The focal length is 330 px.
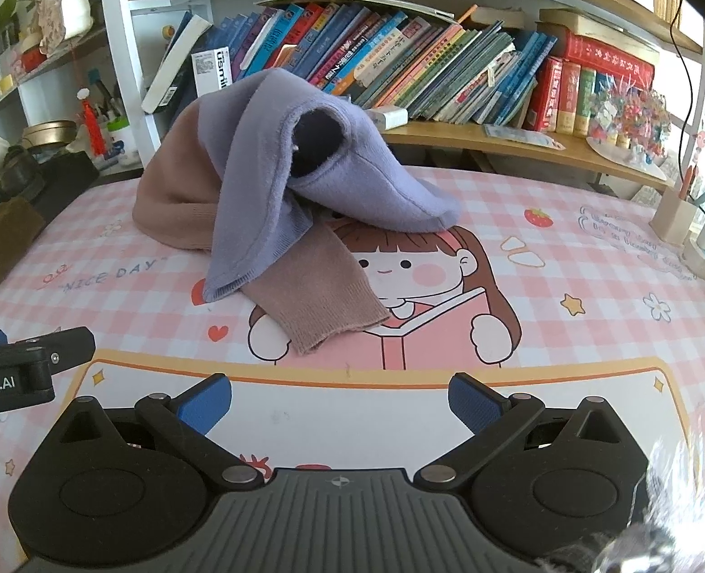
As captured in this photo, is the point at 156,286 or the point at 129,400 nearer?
the point at 129,400

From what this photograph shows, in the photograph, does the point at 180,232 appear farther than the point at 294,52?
No

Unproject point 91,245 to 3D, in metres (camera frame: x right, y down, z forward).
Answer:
(-0.339, -0.057, 0.341)

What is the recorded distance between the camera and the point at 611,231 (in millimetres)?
337

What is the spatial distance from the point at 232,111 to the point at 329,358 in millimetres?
208

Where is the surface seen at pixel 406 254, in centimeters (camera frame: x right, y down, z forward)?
(4.9, -2.8, 30.0)

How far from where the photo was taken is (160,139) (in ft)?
1.493

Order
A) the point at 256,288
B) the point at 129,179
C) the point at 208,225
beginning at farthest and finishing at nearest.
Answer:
the point at 129,179 → the point at 208,225 → the point at 256,288

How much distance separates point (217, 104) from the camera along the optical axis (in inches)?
9.58

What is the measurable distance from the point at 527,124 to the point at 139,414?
0.602 metres

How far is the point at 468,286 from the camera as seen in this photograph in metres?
0.269

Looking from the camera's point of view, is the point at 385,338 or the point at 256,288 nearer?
the point at 385,338

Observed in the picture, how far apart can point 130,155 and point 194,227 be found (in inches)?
15.42

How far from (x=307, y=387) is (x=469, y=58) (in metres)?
0.489

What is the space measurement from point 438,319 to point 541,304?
0.096m

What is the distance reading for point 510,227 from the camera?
332 mm

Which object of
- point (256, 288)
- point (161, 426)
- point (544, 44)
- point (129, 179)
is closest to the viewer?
point (161, 426)

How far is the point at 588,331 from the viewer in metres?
0.229

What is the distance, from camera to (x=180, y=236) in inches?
12.37

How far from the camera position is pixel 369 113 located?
439mm

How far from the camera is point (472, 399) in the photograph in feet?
0.348

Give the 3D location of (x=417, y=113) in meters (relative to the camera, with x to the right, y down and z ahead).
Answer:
(0.101, -0.264, 0.464)
